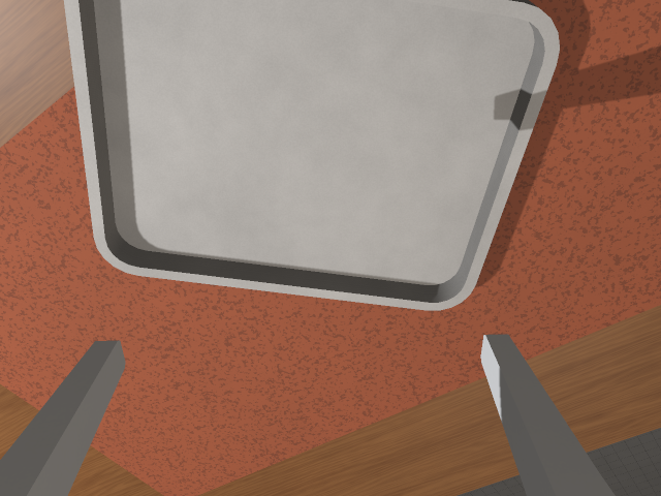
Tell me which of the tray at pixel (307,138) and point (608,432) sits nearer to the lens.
tray at pixel (307,138)

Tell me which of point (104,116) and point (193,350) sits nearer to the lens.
point (104,116)

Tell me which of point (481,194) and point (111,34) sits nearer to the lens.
point (111,34)

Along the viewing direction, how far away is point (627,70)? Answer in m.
0.261

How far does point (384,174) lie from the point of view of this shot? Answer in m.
0.291

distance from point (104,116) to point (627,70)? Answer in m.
0.253

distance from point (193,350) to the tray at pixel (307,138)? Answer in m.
0.174

